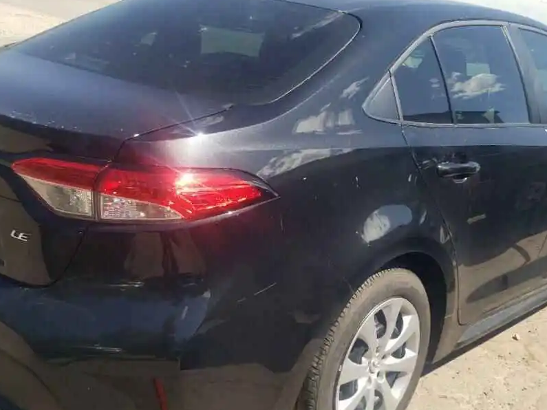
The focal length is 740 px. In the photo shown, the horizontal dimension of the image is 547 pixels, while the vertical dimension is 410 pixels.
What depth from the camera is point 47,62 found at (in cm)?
282

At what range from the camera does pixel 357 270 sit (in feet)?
8.26

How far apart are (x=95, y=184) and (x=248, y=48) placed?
961mm

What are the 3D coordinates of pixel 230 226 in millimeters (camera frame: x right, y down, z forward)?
(-125, 63, 2167)

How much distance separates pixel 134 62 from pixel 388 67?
0.97m

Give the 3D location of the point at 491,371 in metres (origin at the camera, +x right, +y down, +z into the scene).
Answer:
(1.09, 0.83, 3.72)

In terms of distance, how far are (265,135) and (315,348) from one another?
0.72m

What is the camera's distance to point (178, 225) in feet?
6.91

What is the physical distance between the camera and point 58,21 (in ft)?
64.4

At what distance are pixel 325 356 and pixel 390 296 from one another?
0.38m

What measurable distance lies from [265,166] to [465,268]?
1237 mm

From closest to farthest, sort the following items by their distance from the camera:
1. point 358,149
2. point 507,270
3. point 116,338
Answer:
point 116,338
point 358,149
point 507,270

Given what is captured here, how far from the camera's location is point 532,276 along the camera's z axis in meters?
3.68

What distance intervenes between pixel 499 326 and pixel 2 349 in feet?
7.40

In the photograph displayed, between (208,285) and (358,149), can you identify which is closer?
(208,285)

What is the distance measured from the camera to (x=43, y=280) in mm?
2179

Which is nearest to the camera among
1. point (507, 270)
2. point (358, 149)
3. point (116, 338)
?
point (116, 338)

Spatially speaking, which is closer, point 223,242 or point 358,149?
point 223,242

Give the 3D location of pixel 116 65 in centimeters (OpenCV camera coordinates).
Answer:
(-59, -52, 273)

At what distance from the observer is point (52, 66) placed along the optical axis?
9.03 ft

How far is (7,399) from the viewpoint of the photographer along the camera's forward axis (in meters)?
2.26

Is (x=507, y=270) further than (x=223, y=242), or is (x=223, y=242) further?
(x=507, y=270)

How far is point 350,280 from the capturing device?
2.50 meters
